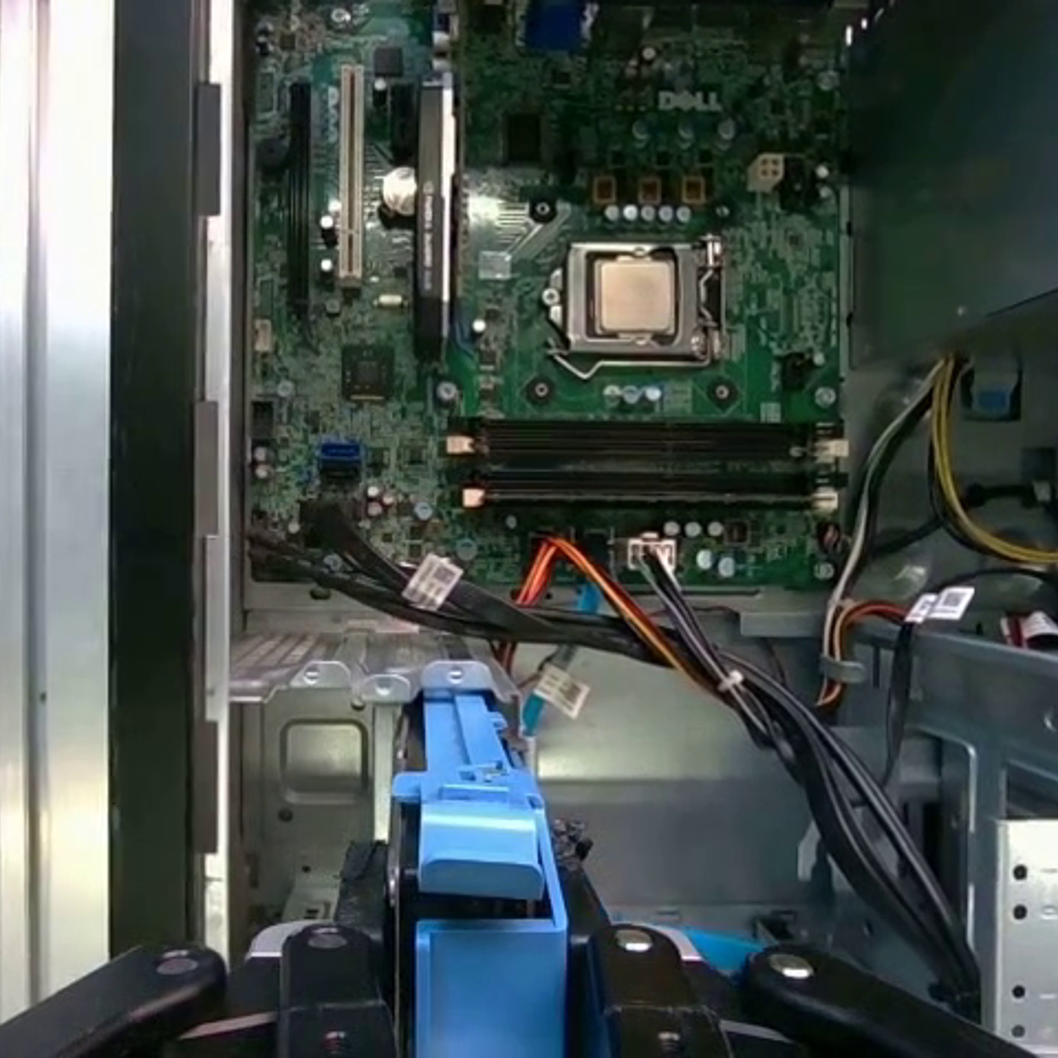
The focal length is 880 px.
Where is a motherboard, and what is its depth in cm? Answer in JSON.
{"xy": [549, 225], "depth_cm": 35.7}
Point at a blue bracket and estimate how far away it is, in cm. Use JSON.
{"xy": [490, 975], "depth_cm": 11.7}
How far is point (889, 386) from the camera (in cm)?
36.9
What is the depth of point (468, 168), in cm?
35.7
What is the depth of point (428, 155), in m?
0.288
